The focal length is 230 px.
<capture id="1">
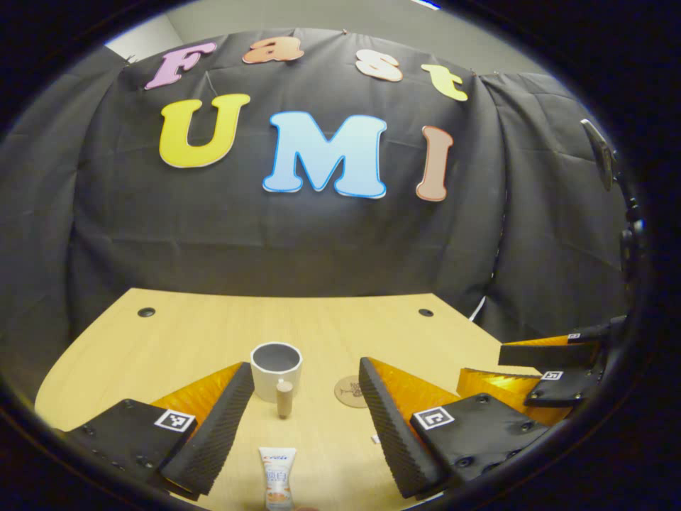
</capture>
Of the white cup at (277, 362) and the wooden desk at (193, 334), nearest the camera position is the white cup.
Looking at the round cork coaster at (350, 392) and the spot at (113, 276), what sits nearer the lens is the round cork coaster at (350, 392).
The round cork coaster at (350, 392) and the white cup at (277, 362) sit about 15 cm from each other.
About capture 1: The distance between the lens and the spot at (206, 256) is 55 cm.
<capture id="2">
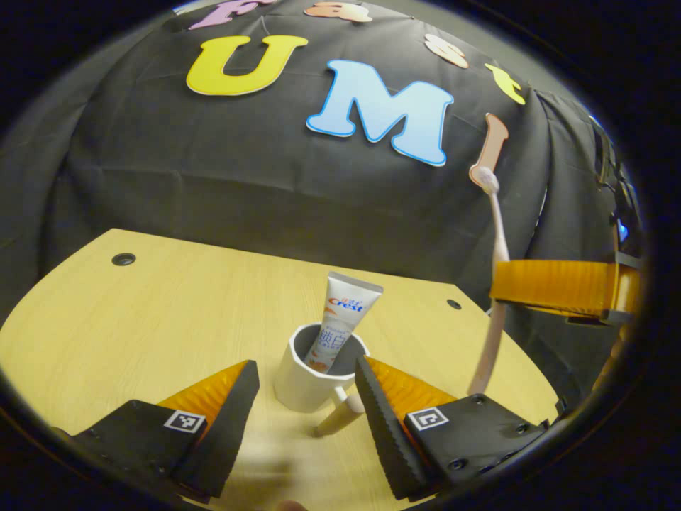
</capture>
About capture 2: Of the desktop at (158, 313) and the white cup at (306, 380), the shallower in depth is the white cup.
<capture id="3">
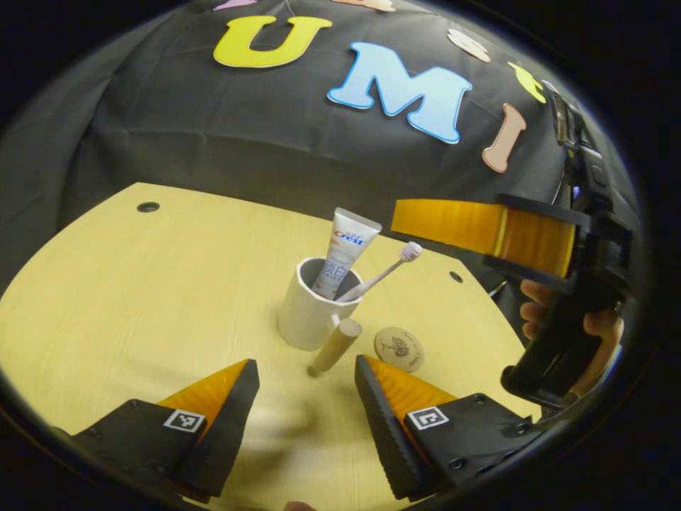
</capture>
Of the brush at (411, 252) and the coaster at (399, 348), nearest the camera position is the brush.
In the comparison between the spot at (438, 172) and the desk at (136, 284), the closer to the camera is the desk at (136, 284).
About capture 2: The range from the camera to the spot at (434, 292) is 68 cm.
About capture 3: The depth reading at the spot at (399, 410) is 8 cm.
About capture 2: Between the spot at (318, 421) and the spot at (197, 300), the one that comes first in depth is the spot at (318, 421).
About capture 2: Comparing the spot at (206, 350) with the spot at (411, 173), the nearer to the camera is the spot at (206, 350).
